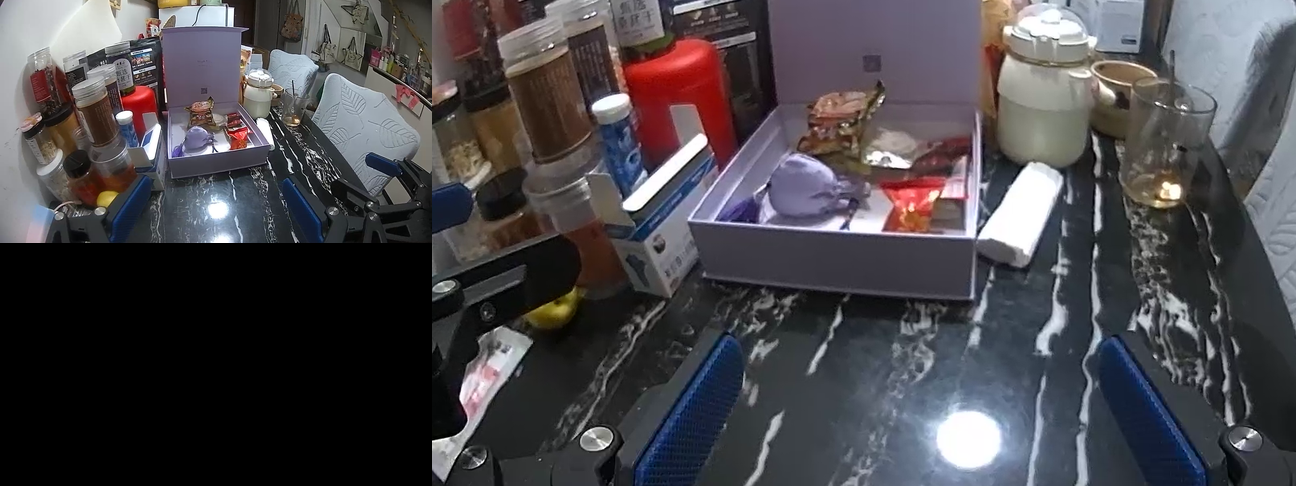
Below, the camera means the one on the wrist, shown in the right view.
Prompt: To pick up the white soft roll at column 1025, row 214, how wide is it across?
a) 44 millimeters
b) 75 millimeters
Response: a

Prompt: Any idea how far the small carton at column 661, row 227 is from the red canister at column 678, row 104?
a) 356 millimeters
b) 629 millimeters
c) 114 millimeters
d) 201 millimeters
Response: c

Prompt: Determine whether the lilac gift box at column 836, row 256 or the brown snack packet at column 843, row 121 is closer to the camera.
a) the brown snack packet
b) the lilac gift box
Response: b

Prompt: Out of the cream bottle at column 1042, row 104 and the red canister at column 678, row 104, which one is the farther away?
a) the cream bottle
b) the red canister
Response: a

Prompt: What's the 3D distance the lilac gift box at column 836, row 256 to the white soft roll at column 1025, row 214?
a) 167 millimeters
b) 367 millimeters
Response: a

